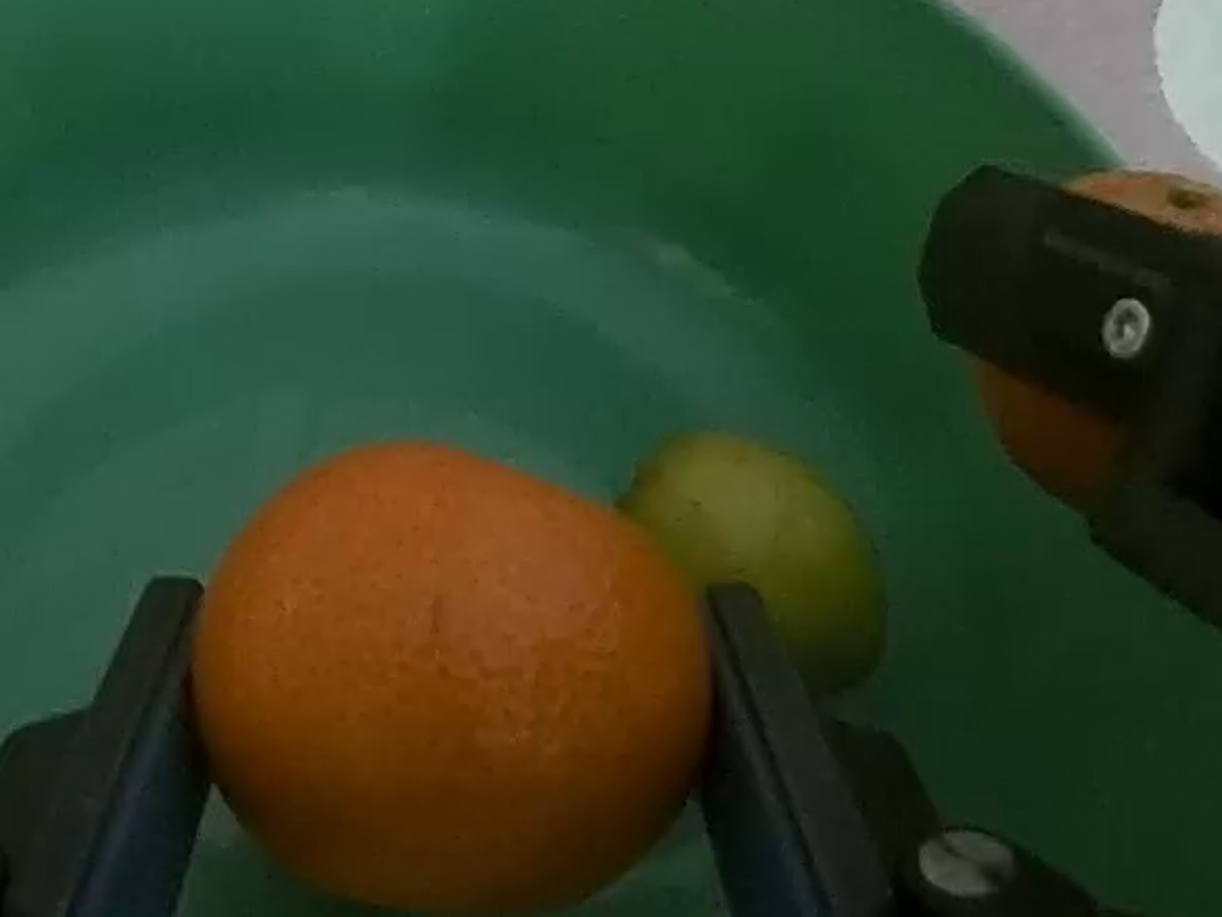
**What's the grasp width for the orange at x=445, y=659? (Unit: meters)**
roughly 0.04m

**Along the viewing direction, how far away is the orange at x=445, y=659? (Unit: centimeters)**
roughly 9cm

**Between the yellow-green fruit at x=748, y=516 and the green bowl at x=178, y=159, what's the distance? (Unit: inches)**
roughly 4in

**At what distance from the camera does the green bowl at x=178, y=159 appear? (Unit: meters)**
roughly 0.22m

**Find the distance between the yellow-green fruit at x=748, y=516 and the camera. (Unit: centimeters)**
roughly 18cm

